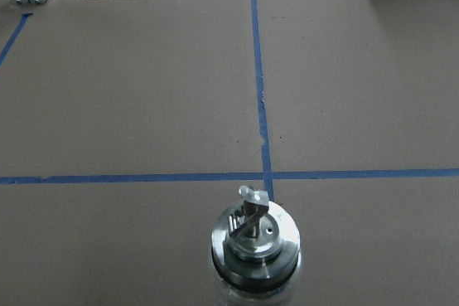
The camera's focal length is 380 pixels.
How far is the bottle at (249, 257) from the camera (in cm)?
21.8
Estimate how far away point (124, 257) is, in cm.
38.5
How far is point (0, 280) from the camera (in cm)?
37.2
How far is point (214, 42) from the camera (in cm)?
61.4
